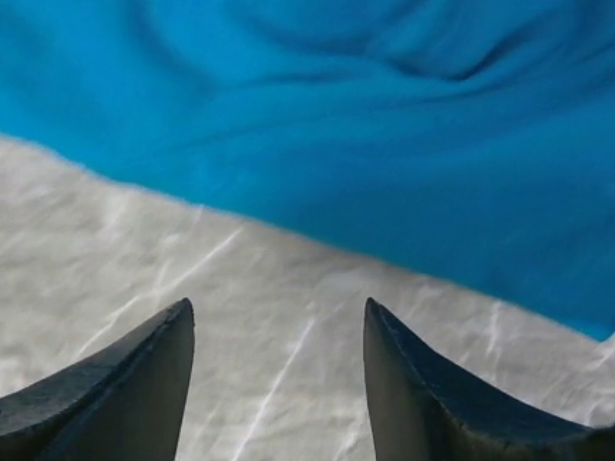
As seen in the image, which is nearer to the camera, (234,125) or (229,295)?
(234,125)

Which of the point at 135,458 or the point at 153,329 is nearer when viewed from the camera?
the point at 135,458

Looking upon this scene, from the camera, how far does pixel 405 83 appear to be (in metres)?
0.151

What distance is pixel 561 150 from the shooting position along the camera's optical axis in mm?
153

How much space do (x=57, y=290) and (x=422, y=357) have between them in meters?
0.151

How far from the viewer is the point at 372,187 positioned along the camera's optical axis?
16.5 cm

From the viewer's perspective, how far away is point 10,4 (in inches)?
6.20

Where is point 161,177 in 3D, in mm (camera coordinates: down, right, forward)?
(-17, -46, 175)

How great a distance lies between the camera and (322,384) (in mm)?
204

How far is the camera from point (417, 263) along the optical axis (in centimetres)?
17.5

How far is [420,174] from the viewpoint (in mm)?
161

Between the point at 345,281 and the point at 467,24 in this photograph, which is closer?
the point at 467,24

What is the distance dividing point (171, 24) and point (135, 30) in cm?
1.1

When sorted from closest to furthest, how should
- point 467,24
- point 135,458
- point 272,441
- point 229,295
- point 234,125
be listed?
1. point 135,458
2. point 467,24
3. point 234,125
4. point 229,295
5. point 272,441

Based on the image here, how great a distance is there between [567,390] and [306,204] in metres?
0.110

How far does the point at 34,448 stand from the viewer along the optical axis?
2.39 inches

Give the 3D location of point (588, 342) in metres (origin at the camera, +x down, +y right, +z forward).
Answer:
(0.036, 0.090, 0.179)

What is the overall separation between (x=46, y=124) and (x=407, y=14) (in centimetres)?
11.2

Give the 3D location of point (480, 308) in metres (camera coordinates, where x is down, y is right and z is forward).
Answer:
(0.025, 0.055, 0.179)

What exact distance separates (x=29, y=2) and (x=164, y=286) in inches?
3.80

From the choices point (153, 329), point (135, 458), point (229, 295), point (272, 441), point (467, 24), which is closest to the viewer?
point (135, 458)

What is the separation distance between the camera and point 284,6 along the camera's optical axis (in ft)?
0.483

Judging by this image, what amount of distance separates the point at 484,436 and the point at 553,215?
0.380 ft
